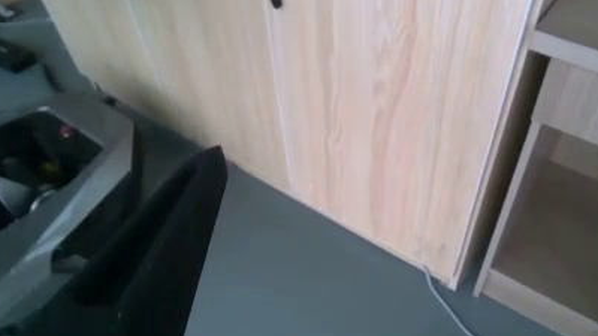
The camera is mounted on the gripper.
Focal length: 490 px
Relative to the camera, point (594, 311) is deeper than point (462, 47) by 0.21 meters.
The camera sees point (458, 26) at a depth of 0.60 meters.
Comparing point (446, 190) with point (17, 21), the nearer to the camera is point (446, 190).
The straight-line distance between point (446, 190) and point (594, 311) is 0.38 meters.
